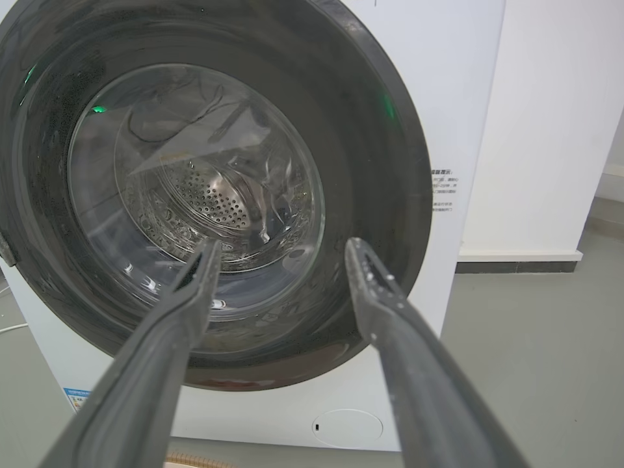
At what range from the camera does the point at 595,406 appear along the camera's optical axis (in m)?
0.658

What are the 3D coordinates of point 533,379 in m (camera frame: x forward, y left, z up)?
(0.717, -0.465, -0.309)

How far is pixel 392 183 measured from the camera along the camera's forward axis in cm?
29.3

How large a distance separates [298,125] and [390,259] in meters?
0.155

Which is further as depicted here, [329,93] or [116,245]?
[116,245]

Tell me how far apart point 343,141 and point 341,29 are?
86 millimetres

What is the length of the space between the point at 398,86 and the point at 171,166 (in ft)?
0.896

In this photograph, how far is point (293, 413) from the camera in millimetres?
517

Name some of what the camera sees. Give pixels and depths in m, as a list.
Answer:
- drum [215, 195]: 0.406 m

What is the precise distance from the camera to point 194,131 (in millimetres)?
354

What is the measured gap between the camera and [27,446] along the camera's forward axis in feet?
1.849

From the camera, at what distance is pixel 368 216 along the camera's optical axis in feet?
1.029

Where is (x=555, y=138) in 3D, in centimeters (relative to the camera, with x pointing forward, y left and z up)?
(82.0, -58.3, 23.1)

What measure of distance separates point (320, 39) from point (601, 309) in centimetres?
104.2

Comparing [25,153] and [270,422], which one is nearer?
[25,153]

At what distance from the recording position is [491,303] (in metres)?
0.922

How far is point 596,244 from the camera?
1196mm

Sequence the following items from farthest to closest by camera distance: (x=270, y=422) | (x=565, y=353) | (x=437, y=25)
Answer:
(x=565, y=353) > (x=270, y=422) > (x=437, y=25)
